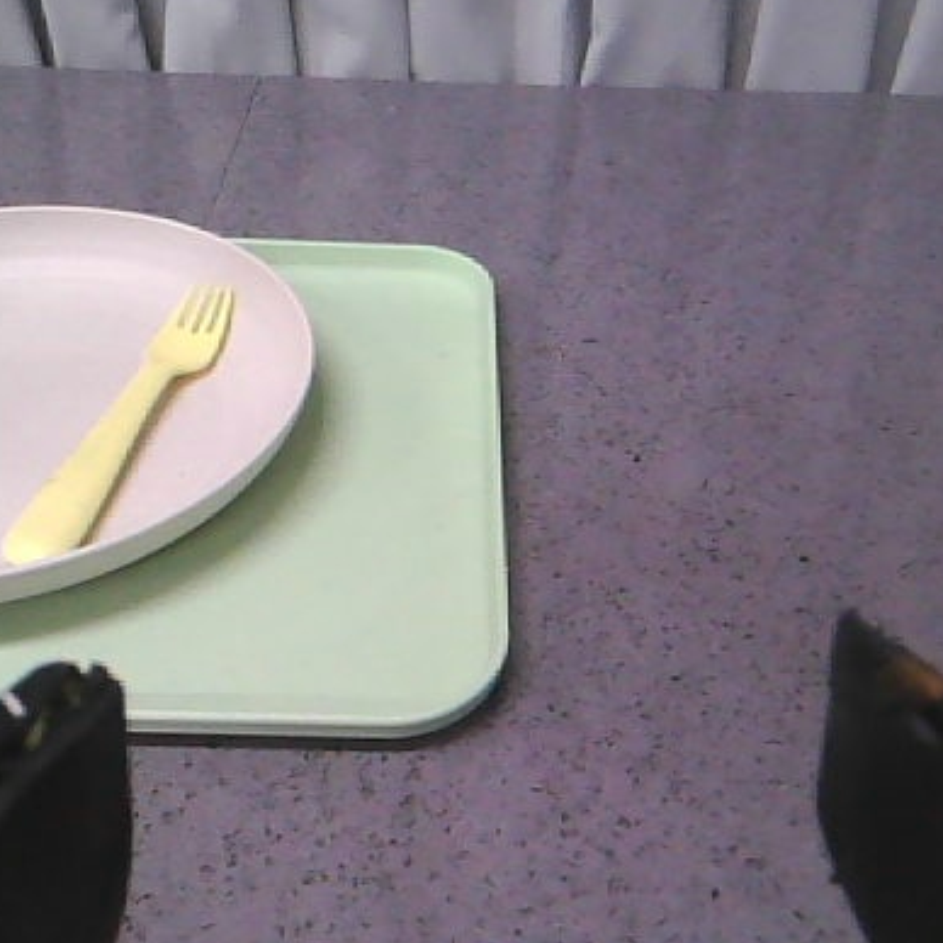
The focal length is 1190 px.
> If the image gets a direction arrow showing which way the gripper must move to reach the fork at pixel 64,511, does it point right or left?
left
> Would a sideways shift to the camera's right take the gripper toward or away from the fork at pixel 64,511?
away from
